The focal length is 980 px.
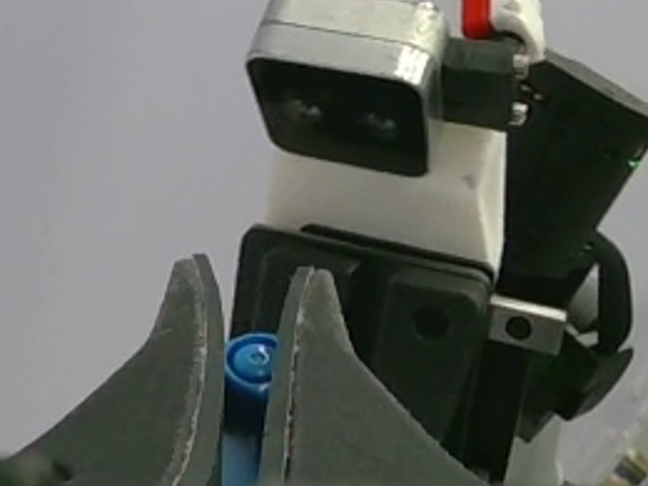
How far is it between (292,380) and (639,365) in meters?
0.830

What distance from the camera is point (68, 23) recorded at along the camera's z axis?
747 millimetres

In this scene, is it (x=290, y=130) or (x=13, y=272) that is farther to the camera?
(x=13, y=272)

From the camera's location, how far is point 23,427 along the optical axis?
77.5cm

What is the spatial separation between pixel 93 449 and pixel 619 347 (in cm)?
30.6

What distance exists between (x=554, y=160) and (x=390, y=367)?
10.1 centimetres

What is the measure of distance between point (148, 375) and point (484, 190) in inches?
5.84

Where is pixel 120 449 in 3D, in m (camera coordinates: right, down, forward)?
(-0.017, 0.017, 0.082)

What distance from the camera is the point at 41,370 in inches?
30.50

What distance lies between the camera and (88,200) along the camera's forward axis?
0.768 meters

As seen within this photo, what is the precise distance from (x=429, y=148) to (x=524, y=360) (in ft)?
0.187

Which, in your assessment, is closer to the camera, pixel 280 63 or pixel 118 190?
pixel 280 63

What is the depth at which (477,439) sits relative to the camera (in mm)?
245

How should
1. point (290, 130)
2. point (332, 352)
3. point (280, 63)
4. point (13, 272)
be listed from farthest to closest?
point (13, 272) > point (290, 130) > point (280, 63) > point (332, 352)

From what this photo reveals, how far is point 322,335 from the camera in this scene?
0.377ft

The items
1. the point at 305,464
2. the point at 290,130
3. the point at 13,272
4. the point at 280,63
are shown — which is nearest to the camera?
the point at 305,464

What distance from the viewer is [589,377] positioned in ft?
1.160

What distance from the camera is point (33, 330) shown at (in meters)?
0.772

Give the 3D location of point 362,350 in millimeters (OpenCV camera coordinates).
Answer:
(9, 24, 226)

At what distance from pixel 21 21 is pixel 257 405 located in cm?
70.5

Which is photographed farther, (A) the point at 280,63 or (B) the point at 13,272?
(B) the point at 13,272

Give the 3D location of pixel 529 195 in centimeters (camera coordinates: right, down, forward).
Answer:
(6.1, -1.4, 29.0)

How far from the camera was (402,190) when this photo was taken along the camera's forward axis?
240 mm
